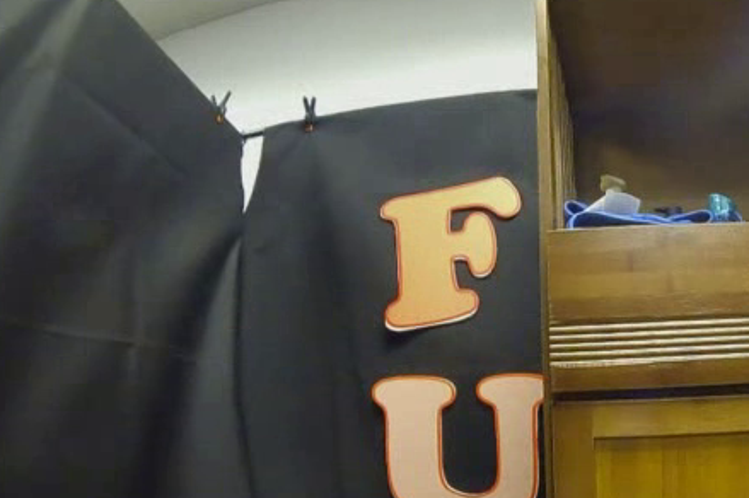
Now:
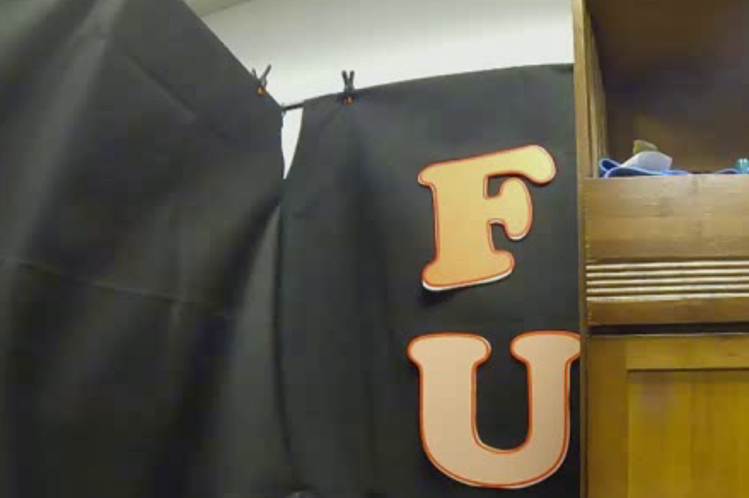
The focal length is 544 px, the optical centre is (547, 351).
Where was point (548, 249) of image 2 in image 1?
[513, 289]
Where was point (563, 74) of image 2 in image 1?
[529, 102]
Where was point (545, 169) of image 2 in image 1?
[510, 202]
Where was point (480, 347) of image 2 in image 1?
[445, 389]
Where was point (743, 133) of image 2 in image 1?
[714, 163]
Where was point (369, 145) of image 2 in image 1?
[330, 176]
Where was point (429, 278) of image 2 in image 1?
[391, 318]
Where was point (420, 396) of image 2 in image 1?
[385, 439]
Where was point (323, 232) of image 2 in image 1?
[283, 268]
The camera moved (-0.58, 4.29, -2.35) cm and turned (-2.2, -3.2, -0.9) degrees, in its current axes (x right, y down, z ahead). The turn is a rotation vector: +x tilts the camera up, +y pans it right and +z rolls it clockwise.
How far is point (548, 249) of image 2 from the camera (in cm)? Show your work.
In image 1: (513, 289)
Lens distortion: too large to triangulate
Estimated depth ≈ 98.7 cm
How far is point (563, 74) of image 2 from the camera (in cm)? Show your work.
In image 1: (529, 102)
Lens distortion: too large to triangulate
Estimated depth ≈ 107.7 cm
